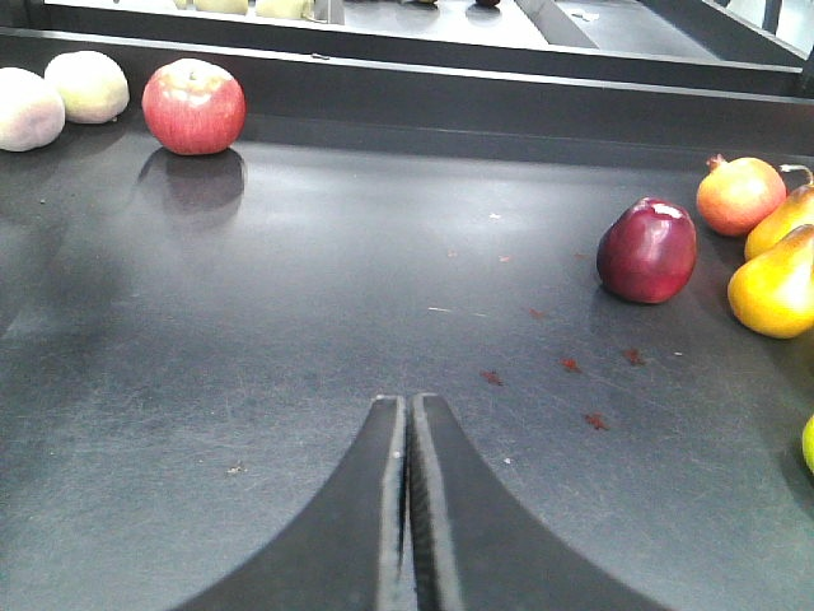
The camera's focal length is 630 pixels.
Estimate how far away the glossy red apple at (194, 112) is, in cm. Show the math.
Real size ≈ 9.8 cm
Opposite edges: (194, 59), (194, 154)
Size in pixels = 154 - 59 = 95 px
Distance = focal length · real size / size in pixels = 630 · 9.8 / 95 = 65.0 cm
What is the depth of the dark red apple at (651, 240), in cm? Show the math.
Real size ≈ 8.5 cm
Opposite edges: (632, 299), (664, 202)
Size in pixels = √((664 - 632)² + (299 - 202)²) = 102 px
Distance = focal length · real size / size in pixels = 630 · 8.5 / 102 = 52.5 cm
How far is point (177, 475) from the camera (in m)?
0.365
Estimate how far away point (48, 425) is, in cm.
38.2
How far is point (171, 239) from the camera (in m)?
0.553
